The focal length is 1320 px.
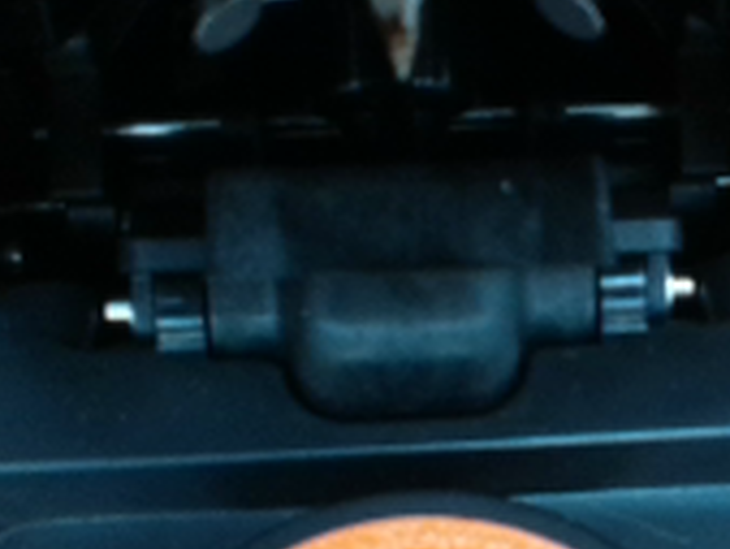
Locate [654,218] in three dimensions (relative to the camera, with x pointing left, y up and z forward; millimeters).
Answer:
(-27, 5, 122)

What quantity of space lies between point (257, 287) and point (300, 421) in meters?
0.014

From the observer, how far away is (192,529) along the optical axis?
0.130 meters

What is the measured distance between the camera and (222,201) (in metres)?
0.100

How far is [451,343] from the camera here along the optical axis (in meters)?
0.123

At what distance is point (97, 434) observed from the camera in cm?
12.5

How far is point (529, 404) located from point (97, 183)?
0.164 ft

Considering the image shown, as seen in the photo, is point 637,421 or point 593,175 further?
point 637,421

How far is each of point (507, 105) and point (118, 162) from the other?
0.137 feet

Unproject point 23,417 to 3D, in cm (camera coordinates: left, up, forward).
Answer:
(3.2, -1.3, 12.6)

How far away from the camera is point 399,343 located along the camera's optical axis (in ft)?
0.403

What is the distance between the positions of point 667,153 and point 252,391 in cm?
5.3

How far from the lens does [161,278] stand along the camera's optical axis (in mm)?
128

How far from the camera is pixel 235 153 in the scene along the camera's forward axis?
0.466 ft

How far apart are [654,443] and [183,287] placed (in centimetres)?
4.7

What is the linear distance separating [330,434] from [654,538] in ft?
0.109

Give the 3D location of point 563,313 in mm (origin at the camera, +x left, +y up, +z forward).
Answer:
(-19, -4, 128)

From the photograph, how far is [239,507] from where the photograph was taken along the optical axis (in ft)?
0.427

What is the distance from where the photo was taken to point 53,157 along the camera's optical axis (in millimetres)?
139

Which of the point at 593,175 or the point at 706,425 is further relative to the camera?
the point at 706,425
